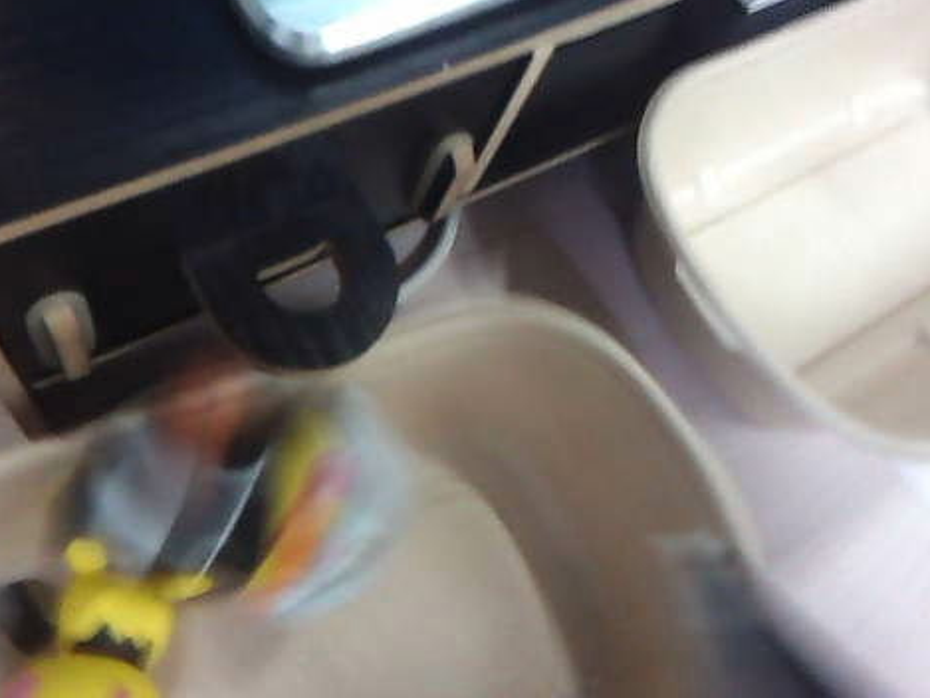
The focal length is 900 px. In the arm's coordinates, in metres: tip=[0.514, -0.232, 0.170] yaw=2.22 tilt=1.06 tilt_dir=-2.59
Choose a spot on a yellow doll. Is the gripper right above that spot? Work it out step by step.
Yellow doll: at (112, 617)
Spot straight below the gripper: (265, 680)
Error right in the picture ~ -0.032 m
Error up in the picture ~ 0.008 m
Picture right, in the arm's axes = (cos(yaw), sin(yaw)) = (cos(2.22), sin(2.22)) = (-0.605, 0.797)
Picture up, in the arm's axes = (-sin(yaw), cos(yaw)) = (-0.797, -0.605)
Move = error right * picture right + error up * picture up = -0.032 * (-0.605, 0.797) + 0.008 * (-0.797, -0.605) = (0.013, -0.030) m
New position = tip + move = (0.514, -0.232) + (0.013, -0.030) = (0.527, -0.262) m
Length of the move = sqrt(0.013**2 + (-0.030)**2) = 0.033 m
Lined up (within 0.02 m)? 0.033 >= 0.02, so no
